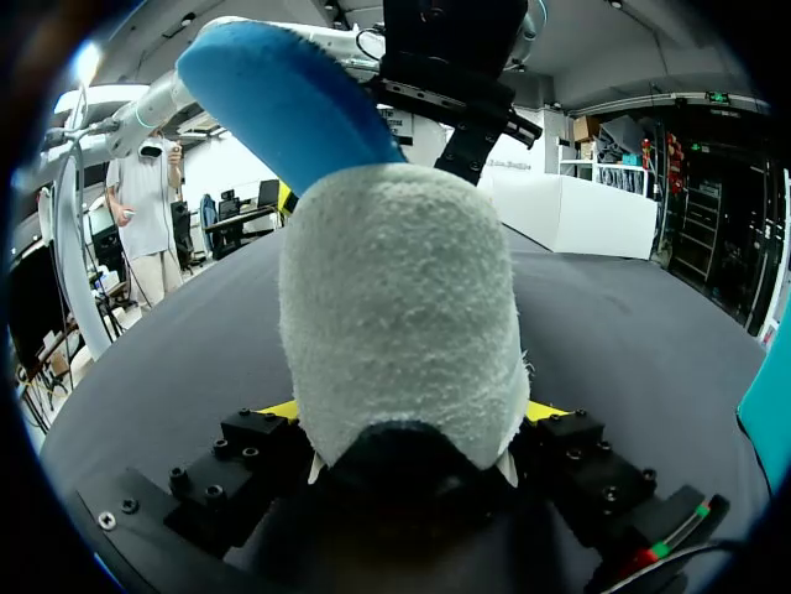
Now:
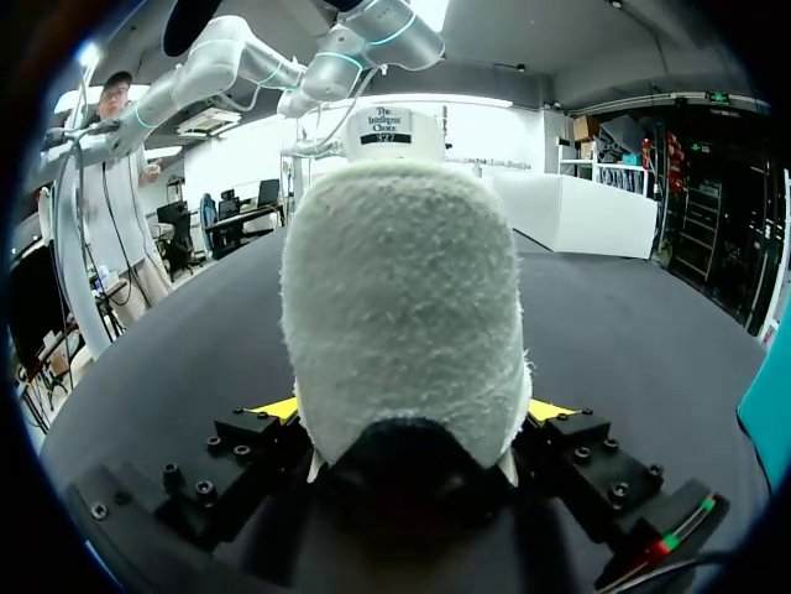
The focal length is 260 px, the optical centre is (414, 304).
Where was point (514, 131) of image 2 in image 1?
hidden
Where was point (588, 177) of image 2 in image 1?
[588, 177]
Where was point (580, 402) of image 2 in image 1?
[578, 403]
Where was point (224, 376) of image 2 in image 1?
[226, 377]
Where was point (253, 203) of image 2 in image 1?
[254, 203]
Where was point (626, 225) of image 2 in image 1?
[625, 226]
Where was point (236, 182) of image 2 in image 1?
[236, 182]
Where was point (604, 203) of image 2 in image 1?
[604, 203]
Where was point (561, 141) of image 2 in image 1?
[561, 141]
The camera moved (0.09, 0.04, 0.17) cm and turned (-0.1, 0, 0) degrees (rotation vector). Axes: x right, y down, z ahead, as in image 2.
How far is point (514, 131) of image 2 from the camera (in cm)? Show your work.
In image 1: hidden, so can't triangulate
Depth by eye ≈ 362.5 cm
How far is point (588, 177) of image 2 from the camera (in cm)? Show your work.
In image 1: (588, 177)
Lens distortion: too large to triangulate
Depth by eye ≈ 332.7 cm
